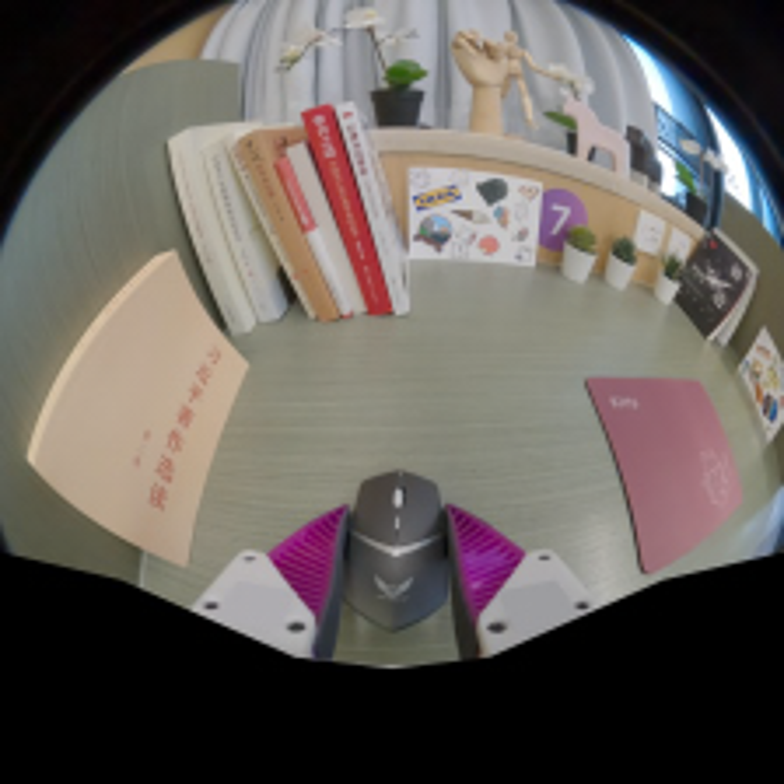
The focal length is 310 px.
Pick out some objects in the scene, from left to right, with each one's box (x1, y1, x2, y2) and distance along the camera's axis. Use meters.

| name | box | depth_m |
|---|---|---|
| white book | [168, 126, 256, 336] | 0.270 |
| white book | [203, 136, 287, 322] | 0.293 |
| brown book | [231, 126, 340, 322] | 0.192 |
| white book | [287, 144, 368, 315] | 0.215 |
| red book | [301, 105, 392, 315] | 0.249 |
| white book | [336, 102, 410, 315] | 0.244 |
| white sticker sheet | [410, 168, 542, 266] | 0.400 |
| small potted plant | [560, 224, 595, 284] | 0.384 |
| small potted plant | [606, 238, 637, 290] | 0.383 |

